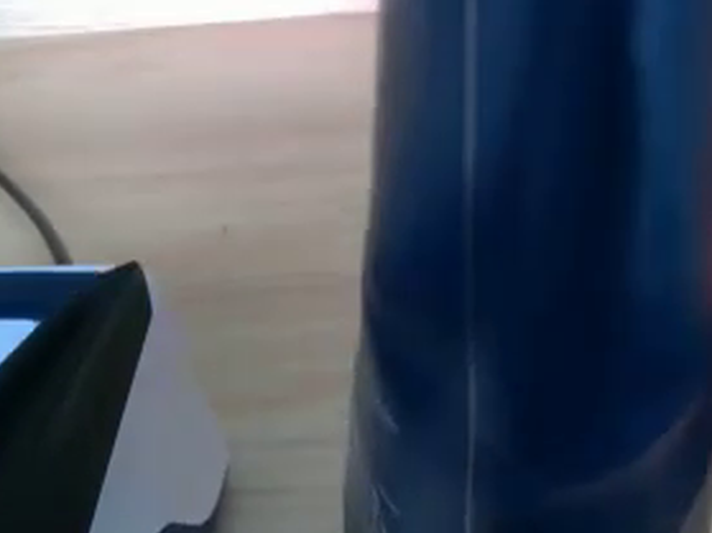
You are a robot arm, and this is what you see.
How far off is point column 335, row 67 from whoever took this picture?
About 0.398 meters.
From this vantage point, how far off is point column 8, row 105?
About 0.404 meters.
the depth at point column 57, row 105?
About 0.399 meters.
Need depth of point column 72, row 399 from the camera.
About 0.094 meters.
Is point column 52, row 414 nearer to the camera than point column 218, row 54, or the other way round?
Point column 52, row 414.
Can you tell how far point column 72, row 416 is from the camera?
About 0.094 meters.
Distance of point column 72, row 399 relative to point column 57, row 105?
About 0.333 meters.
